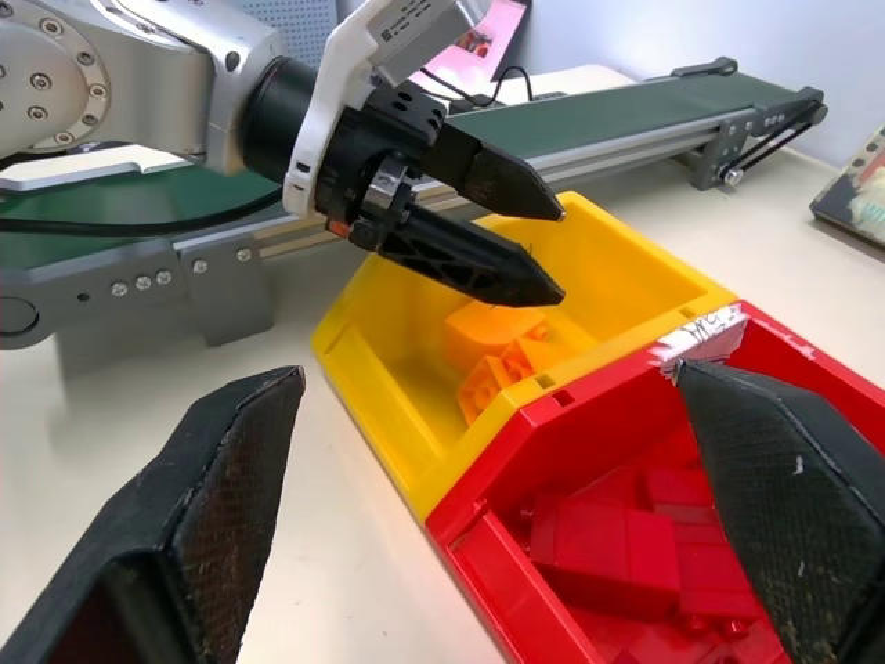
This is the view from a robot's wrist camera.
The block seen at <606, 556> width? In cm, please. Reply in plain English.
The real width of the block seen at <606, 556> is roughly 5.6 cm.
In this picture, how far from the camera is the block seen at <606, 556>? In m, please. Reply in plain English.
Measured from the camera, the block seen at <606, 556> is 0.210 m away.
